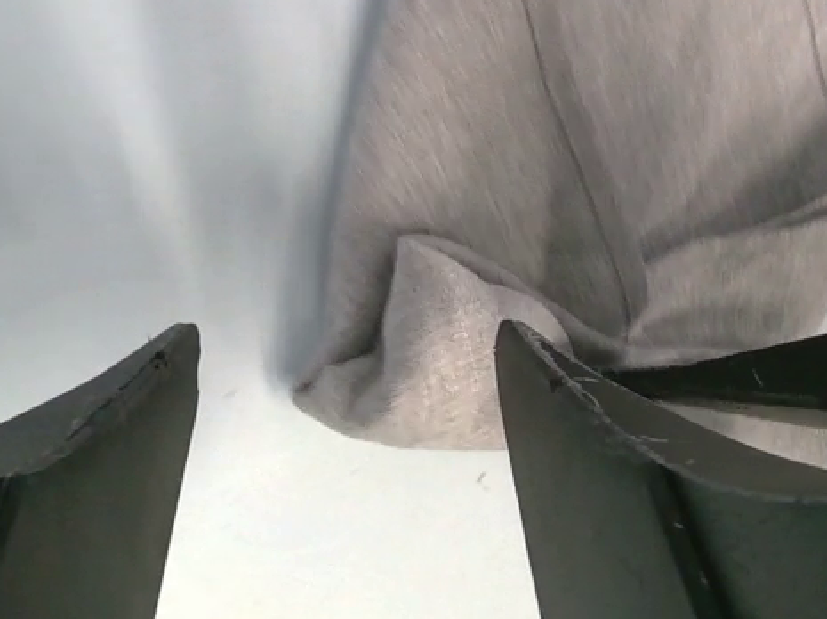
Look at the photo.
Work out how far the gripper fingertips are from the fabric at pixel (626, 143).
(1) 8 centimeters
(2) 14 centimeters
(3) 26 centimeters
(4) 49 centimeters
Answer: (2)
